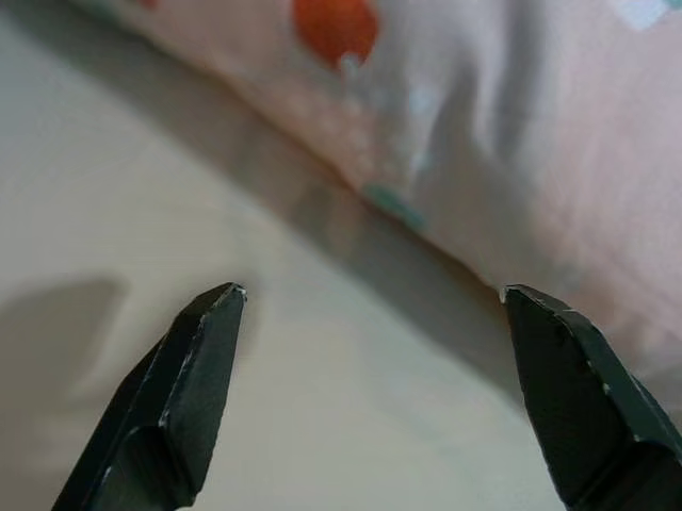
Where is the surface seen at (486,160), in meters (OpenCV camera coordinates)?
(0.046, -0.030, 0.140)

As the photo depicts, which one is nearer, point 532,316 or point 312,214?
point 532,316

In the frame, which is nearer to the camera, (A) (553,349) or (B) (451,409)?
(A) (553,349)

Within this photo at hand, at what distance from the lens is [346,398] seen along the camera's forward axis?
0.580ft

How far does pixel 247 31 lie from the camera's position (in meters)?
0.137

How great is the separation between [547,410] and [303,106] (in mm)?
119

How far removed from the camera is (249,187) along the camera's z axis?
195 mm

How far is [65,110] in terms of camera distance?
6.85 inches

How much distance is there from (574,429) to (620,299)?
0.098 metres

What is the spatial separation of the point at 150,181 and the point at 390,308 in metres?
0.118

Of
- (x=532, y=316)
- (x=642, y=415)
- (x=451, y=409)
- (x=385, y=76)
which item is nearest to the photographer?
(x=642, y=415)

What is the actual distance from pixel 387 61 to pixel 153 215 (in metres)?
0.107

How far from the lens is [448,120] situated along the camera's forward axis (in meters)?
0.137

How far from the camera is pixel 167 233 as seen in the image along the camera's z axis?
17.1 centimetres

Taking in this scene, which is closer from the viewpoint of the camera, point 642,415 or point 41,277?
point 642,415

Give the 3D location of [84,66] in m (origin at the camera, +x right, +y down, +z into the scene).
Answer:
(-0.110, -0.080, 0.183)

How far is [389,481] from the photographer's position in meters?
0.172

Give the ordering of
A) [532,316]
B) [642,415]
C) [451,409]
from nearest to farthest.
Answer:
[642,415]
[532,316]
[451,409]

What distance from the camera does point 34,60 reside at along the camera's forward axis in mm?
177

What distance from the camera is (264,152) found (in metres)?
0.203

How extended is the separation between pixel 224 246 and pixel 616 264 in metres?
0.147

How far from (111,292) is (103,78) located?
0.097m

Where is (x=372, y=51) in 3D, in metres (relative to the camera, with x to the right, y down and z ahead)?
(0.008, -0.061, 0.129)
